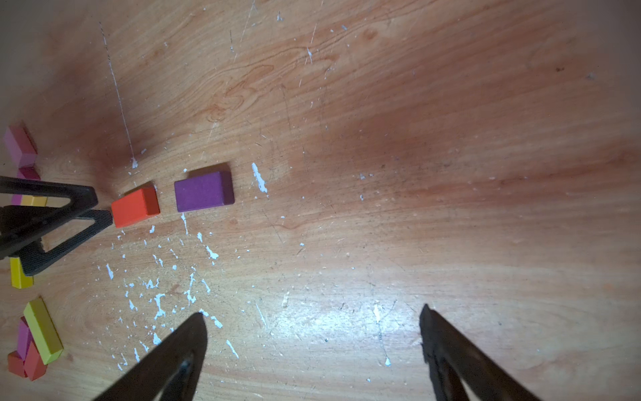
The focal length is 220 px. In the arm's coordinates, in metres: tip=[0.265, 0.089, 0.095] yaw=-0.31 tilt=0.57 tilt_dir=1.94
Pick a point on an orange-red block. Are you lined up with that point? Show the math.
Orange-red block: at (134, 208)
Going straight down, the gripper lands at: (355, 264)
Error right in the image ≈ -0.243 m
Error up in the image ≈ 0.034 m
Image right, in the arm's axes = (cos(yaw), sin(yaw)) = (cos(-0.31), sin(-0.31)) = (0.952, -0.305)
Image up, in the arm's axes = (-sin(yaw), cos(yaw)) = (0.305, 0.952)
Move = error right × image right + error up × image up = -0.243 × (0.952, -0.305) + 0.034 × (0.305, 0.952) = (-0.221, 0.106) m
New position = tip + move = (0.265, 0.089) + (-0.221, 0.106) = (0.044, 0.195) m
Length of the move = √((-0.221)² + 0.106²) = 0.245 m
Lined up (within 0.02 m)? 0.245 ≥ 0.02, so no
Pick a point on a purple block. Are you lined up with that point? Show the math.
Purple block: at (205, 191)
Going straight down, the gripper lands at: (355, 264)
Error right in the image ≈ -0.135 m
Error up in the image ≈ 0.051 m
Image right, in the arm's axes = (cos(yaw), sin(yaw)) = (cos(-0.31), sin(-0.31)) = (0.952, -0.305)
Image up, in the arm's axes = (-sin(yaw), cos(yaw)) = (0.305, 0.952)
Move = error right × image right + error up × image up = -0.135 × (0.952, -0.305) + 0.051 × (0.305, 0.952) = (-0.113, 0.090) m
New position = tip + move = (0.265, 0.089) + (-0.113, 0.090) = (0.152, 0.179) m
Length of the move = √((-0.113)² + 0.090²) = 0.144 m
Lined up (within 0.02 m)? 0.144 ≥ 0.02, so no
